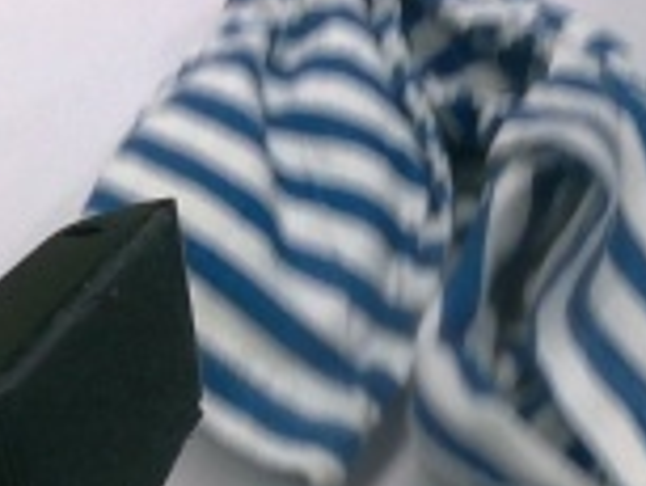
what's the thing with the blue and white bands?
It's a piece of crumpled fabric.

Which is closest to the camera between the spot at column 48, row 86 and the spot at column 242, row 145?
spot at column 242, row 145

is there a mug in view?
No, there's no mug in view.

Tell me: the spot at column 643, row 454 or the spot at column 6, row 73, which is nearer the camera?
spot at column 643, row 454

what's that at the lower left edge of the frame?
a dark, blocky gripper finger

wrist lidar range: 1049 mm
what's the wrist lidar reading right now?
1049 mm

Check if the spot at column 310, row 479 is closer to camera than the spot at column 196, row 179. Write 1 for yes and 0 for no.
1

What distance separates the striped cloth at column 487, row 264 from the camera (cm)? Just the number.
20.3

